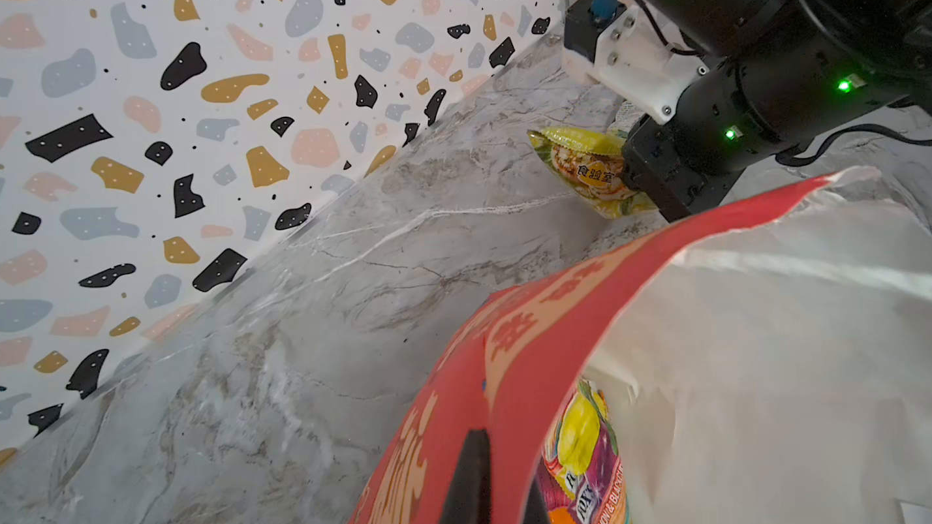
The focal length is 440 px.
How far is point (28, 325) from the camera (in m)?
0.416
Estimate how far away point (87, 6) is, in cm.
36.2
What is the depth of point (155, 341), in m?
0.467
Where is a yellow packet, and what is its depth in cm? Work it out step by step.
Position in the image: (587, 169)
Edge pixels: (574, 190), (621, 136)
Apparent size = √((621 − 574)² + (190 − 136)²) = 72 px
True size ≈ 5.6 cm
Distance = focal length × true size / apparent size = 440 × 5.6 / 72 = 34.2 cm
